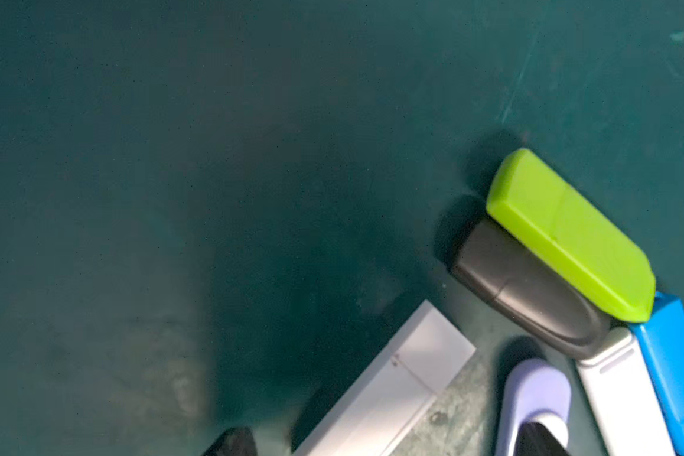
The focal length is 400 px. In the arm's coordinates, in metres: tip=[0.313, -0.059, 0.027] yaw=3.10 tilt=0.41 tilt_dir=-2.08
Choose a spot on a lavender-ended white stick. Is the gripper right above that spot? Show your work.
Lavender-ended white stick: at (533, 392)
Going straight down, the gripper lands at: (383, 393)
Gap right in the image ≈ 0.042 m
Gap up in the image ≈ -0.004 m
Image right, in the arm's axes = (cos(yaw), sin(yaw)) = (cos(3.10), sin(3.10)) = (-0.999, 0.042)
Image up, in the arm's axes = (-sin(yaw), cos(yaw)) = (-0.042, -0.999)
Move = gap right · image right + gap up · image up = 0.042 · (-0.999, 0.042) + (-0.004) · (-0.042, -0.999) = (-0.042, 0.006) m
New position = tip + move = (0.313, -0.059) + (-0.042, 0.006) = (0.271, -0.053) m
Distance to move = √((-0.042)² + 0.006²) = 0.042 m
Lined up (within 0.02 m)? 0.042 ≥ 0.02, so no
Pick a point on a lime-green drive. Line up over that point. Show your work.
Lime-green drive: at (571, 233)
Going straight down, the gripper lands at: (383, 393)
Gap right in the image ≈ 0.047 m
Gap up in the image ≈ 0.039 m
Image right, in the arm's axes = (cos(yaw), sin(yaw)) = (cos(3.10), sin(3.10)) = (-0.999, 0.042)
Image up, in the arm's axes = (-sin(yaw), cos(yaw)) = (-0.042, -0.999)
Move = gap right · image right + gap up · image up = 0.047 · (-0.999, 0.042) + 0.039 · (-0.042, -0.999) = (-0.049, -0.037) m
New position = tip + move = (0.313, -0.059) + (-0.049, -0.037) = (0.264, -0.096) m
Distance to move = √((-0.049)² + (-0.037)²) = 0.061 m
Lined up to begin with (within 0.02 m)? 0.061 ≥ 0.02, so no
